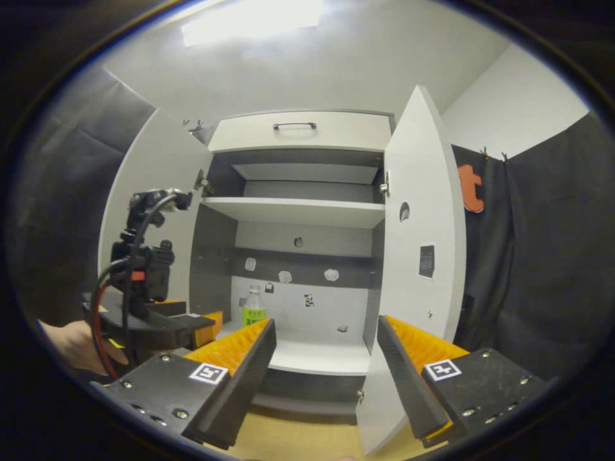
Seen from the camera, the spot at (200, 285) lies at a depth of 19.9 inches.
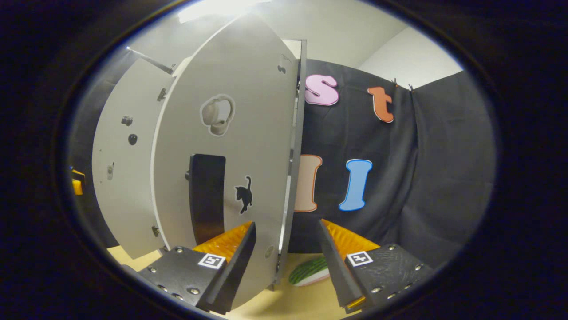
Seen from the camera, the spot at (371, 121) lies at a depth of 25.5 inches.
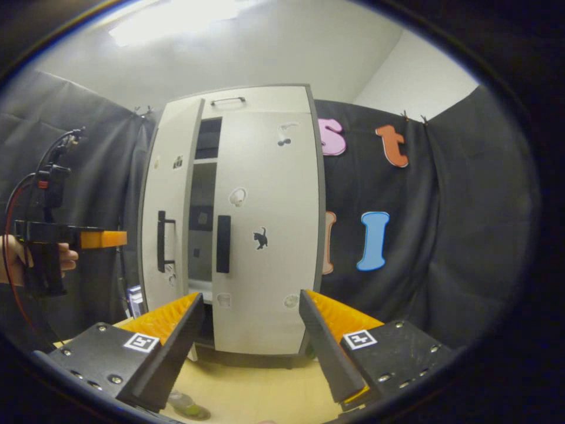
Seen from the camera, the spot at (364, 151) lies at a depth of 33.1 inches.
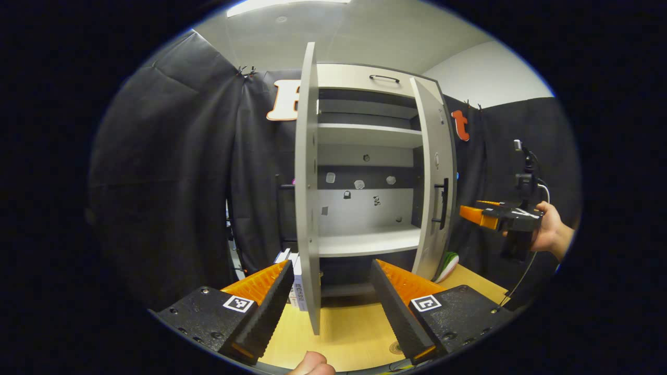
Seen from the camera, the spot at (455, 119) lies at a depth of 27.8 inches.
